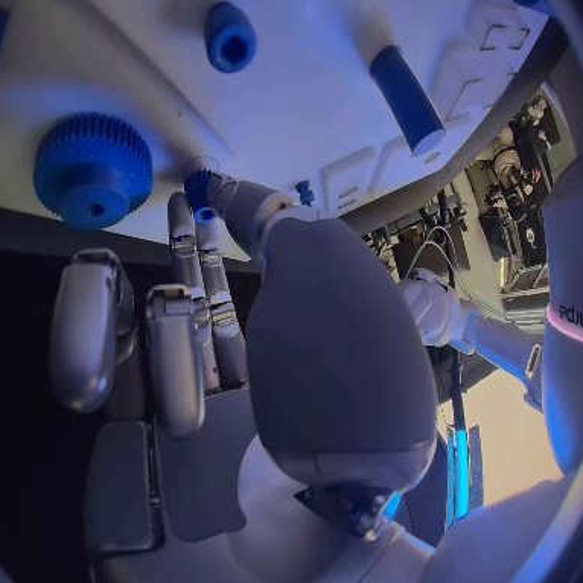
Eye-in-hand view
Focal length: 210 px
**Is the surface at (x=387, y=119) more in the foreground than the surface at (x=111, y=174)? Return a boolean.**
False

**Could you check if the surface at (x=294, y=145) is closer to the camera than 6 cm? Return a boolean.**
False

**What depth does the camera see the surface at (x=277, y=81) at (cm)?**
I'd estimate 6.7 cm.

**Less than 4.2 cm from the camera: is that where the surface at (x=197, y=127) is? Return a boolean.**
False

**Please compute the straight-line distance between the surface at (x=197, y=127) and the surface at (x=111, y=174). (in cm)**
My estimate is 4.4 cm.

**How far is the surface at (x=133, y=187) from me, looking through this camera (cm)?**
Around 7.6 cm.

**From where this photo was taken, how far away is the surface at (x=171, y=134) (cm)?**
7.4 cm from the camera.

